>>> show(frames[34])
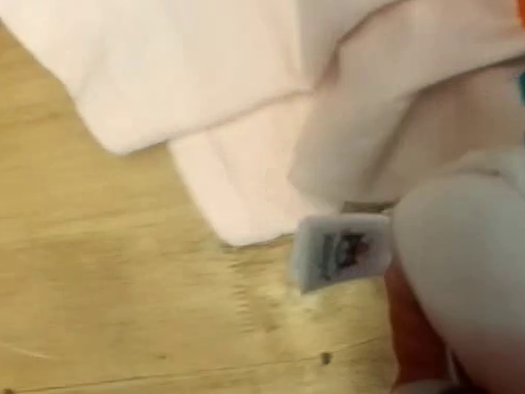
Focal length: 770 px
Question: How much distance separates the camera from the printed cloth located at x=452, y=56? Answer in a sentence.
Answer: In this image, the depth of the printed cloth located at x=452, y=56 is roughly 275 millimeters.

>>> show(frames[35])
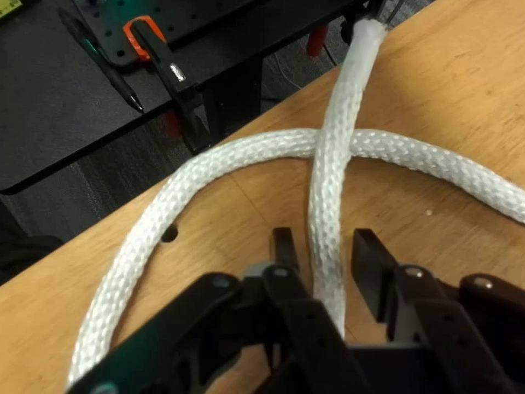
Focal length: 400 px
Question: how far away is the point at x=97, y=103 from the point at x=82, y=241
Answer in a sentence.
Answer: In the real scene, the point at x=82, y=241 and the point at x=97, y=103 are separated by 221 millimeters, point to point.

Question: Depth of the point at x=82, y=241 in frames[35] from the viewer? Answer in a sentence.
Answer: Along the camera's viewing axis, the point at x=82, y=241 in frames[35] is 181 millimeters out.

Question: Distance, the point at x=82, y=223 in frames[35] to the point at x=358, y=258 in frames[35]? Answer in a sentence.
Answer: Measured point to point, the point at x=82, y=223 in frames[35] and the point at x=358, y=258 in frames[35] are 1069 millimeters apart.

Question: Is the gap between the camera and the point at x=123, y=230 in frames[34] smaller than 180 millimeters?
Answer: no

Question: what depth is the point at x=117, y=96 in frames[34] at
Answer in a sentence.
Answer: The picture puts the point at x=117, y=96 in frames[34] at a depth of 324 millimeters.

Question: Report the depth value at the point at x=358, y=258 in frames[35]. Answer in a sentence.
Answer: The camera is separated from the point at x=358, y=258 in frames[35] by 167 millimeters.

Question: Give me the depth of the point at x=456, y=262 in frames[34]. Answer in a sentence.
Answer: In camera coordinates, the point at x=456, y=262 in frames[34] has a depth of 141 millimeters.

